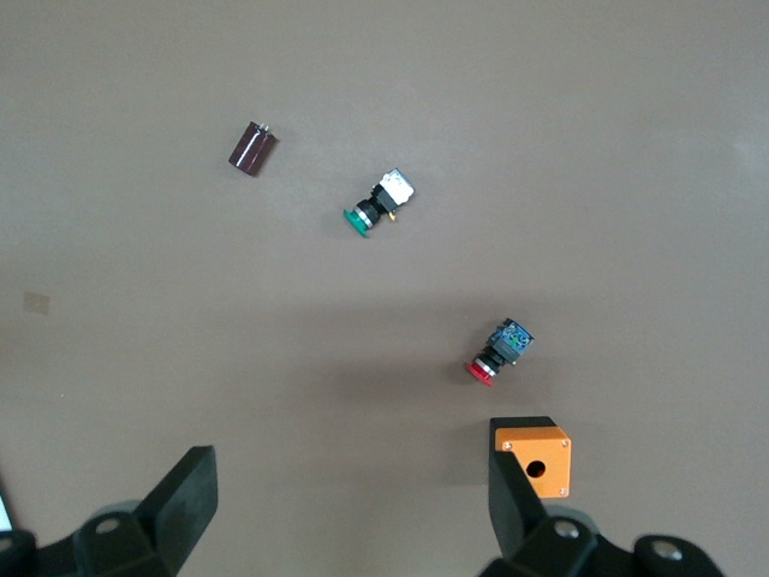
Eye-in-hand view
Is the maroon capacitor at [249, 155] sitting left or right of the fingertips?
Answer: Left
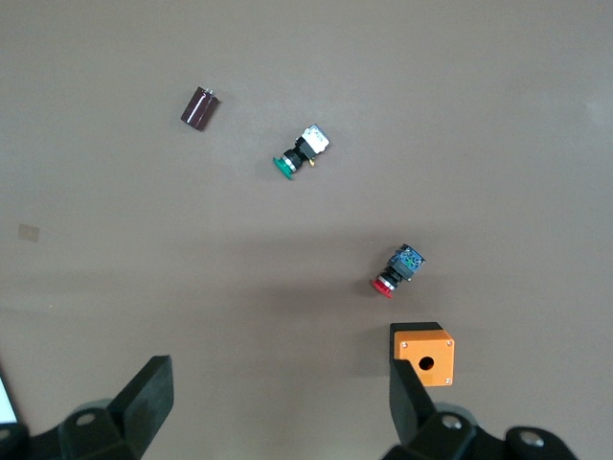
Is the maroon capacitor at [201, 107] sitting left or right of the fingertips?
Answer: Left
